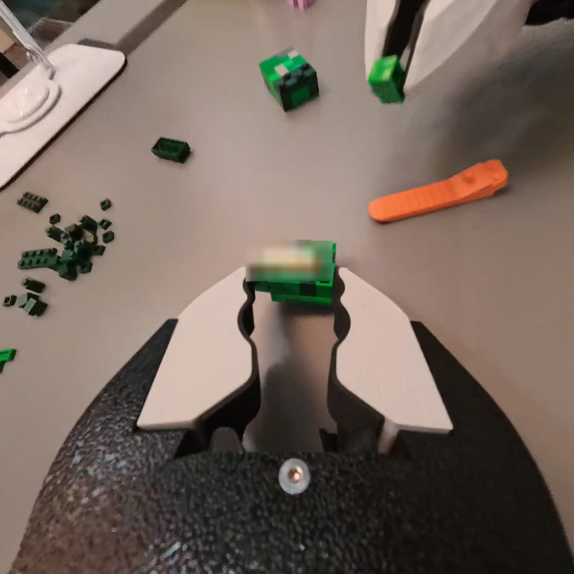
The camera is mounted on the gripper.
farther item, the orange brick separator at x=438, y=190 vs the dark green brick at x=171, y=148: The dark green brick
closer to camera (the small green block assembly at x=300, y=290 vs the green cube build at x=288, y=81): The small green block assembly
the surface at x=199, y=184 depth from viewpoint: 21.6cm
estimated depth of the surface at x=420, y=572: 3.8cm
farther one between the surface at x=6, y=430 and the surface at x=486, y=35: The surface at x=6, y=430
the surface at x=429, y=324 compared to the surface at x=343, y=526, nearer: The surface at x=343, y=526
